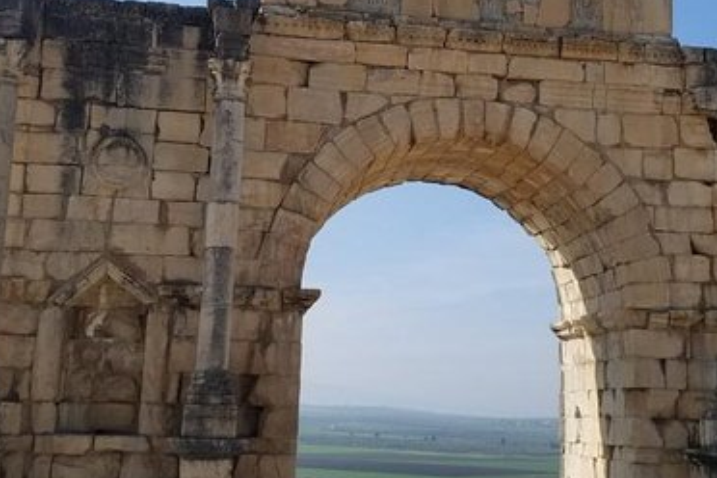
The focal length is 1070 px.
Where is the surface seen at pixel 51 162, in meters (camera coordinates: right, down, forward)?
(-2.77, -0.69, 9.83)

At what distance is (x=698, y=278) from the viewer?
1034cm

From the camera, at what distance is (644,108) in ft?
34.9

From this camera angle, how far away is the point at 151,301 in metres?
9.59

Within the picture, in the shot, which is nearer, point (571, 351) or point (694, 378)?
point (694, 378)

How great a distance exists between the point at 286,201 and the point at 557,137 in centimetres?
276

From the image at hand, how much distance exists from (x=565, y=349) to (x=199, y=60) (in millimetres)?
5481

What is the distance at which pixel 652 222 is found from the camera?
10412 millimetres

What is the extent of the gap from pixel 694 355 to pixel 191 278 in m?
4.84

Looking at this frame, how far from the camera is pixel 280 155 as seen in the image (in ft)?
32.9

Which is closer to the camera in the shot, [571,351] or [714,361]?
[714,361]

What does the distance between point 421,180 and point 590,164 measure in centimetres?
239

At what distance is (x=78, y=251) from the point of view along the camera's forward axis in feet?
31.9

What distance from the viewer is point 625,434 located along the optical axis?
403 inches

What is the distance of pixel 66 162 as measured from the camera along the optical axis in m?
9.83

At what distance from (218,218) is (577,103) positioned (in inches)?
149

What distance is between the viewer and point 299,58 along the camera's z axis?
10222mm

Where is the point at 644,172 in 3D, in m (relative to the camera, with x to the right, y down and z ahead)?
(2.86, -0.67, 10.52)

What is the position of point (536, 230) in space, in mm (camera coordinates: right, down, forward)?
(2057, -102, 12236)

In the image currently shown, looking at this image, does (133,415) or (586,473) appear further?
(586,473)

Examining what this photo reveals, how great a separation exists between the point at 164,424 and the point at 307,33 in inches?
152
